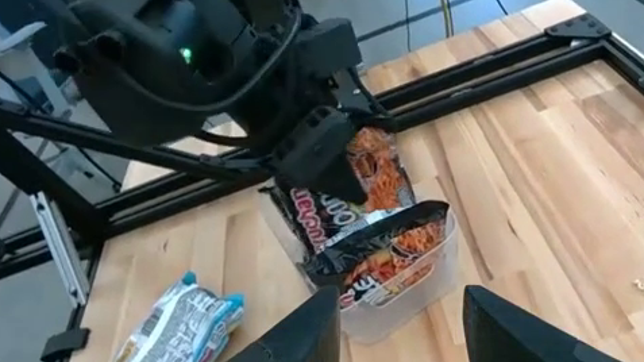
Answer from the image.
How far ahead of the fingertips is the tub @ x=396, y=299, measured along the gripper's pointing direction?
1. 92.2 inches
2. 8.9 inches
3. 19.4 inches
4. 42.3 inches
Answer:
2
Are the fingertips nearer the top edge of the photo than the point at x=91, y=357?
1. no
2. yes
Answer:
2
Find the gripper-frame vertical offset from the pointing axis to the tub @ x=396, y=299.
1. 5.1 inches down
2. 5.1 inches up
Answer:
1
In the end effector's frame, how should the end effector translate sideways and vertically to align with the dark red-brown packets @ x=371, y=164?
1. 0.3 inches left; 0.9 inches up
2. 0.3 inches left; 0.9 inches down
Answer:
2
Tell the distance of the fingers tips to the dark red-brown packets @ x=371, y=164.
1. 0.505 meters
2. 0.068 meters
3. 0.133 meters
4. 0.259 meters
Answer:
4
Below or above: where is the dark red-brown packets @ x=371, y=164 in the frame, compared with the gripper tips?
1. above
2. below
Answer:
1
